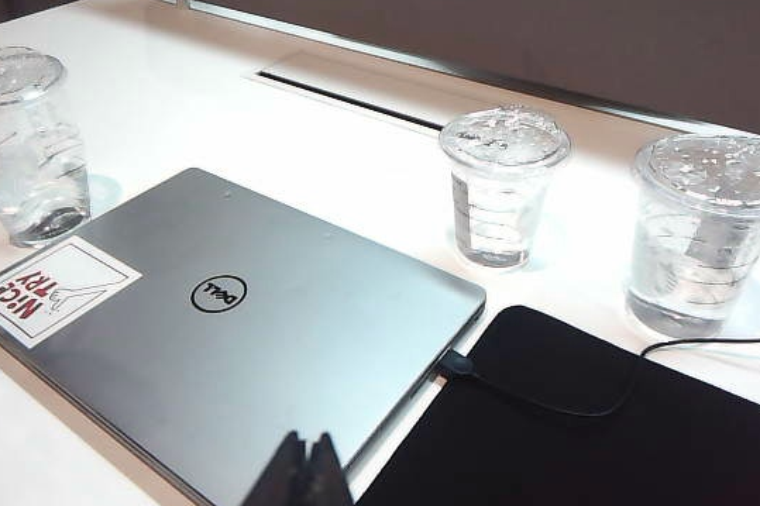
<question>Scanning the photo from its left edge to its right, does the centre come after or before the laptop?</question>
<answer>after</answer>
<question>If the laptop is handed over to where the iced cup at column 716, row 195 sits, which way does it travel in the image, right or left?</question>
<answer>right</answer>
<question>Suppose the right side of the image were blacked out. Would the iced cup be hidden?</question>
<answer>yes</answer>
